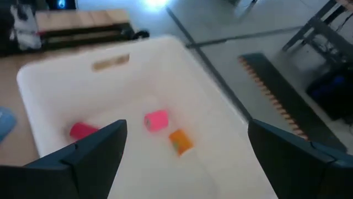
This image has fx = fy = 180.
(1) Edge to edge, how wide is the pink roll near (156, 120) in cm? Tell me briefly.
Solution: Close to 6.8 centimetres.
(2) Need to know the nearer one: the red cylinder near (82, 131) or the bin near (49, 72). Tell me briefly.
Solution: The bin, by the look of it.
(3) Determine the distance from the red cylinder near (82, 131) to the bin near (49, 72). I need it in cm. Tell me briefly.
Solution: 17.2 centimetres or so.
